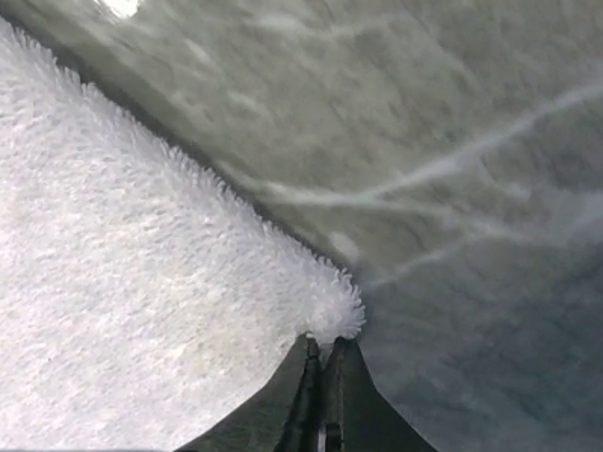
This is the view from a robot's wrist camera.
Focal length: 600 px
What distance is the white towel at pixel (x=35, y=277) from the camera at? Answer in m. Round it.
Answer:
0.14
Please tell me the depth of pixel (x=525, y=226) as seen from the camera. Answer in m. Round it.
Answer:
0.13
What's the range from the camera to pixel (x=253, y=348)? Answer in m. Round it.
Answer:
0.15
